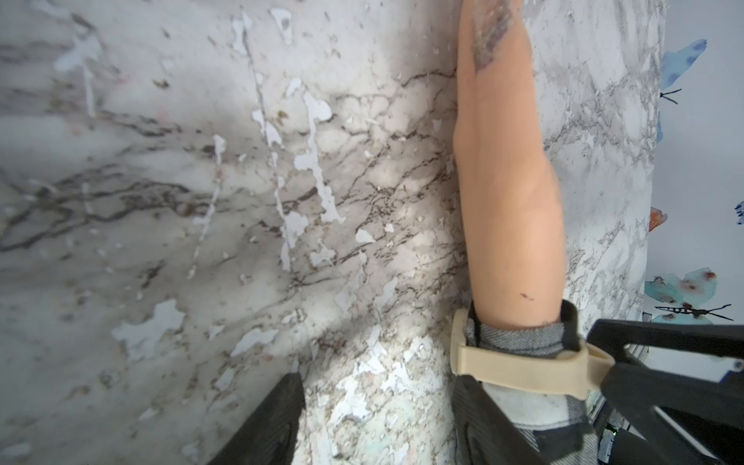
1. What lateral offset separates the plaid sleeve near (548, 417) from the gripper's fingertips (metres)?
right: 0.081 m
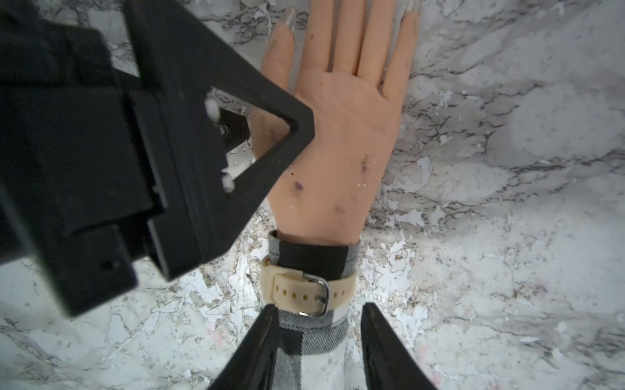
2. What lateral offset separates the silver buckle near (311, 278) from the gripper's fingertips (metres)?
left: 0.002 m
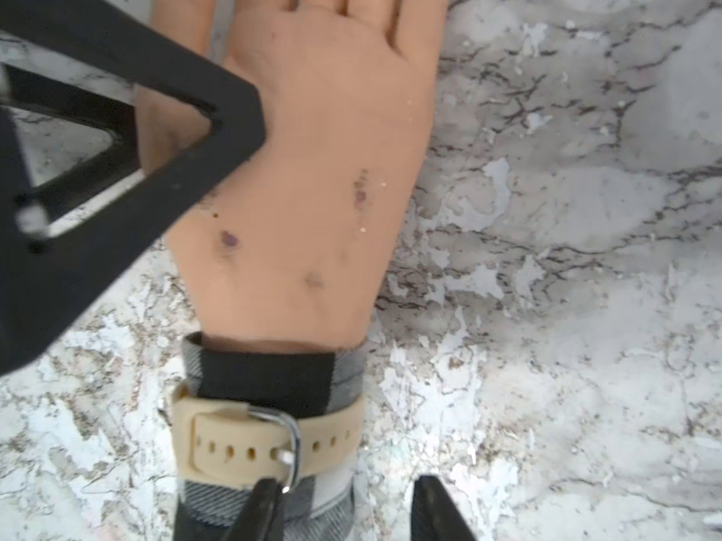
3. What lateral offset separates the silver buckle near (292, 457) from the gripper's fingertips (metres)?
left: 0.012 m
